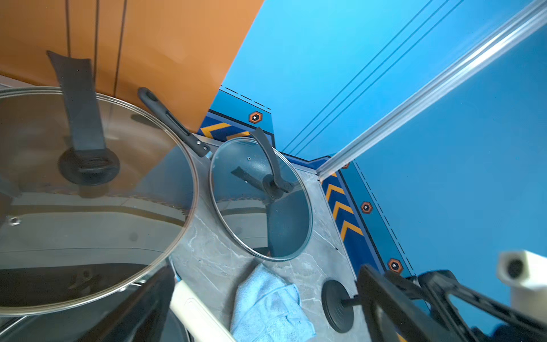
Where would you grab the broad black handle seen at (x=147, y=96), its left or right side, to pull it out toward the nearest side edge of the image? Left.
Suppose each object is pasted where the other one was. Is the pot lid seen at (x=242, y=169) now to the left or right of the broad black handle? Left.
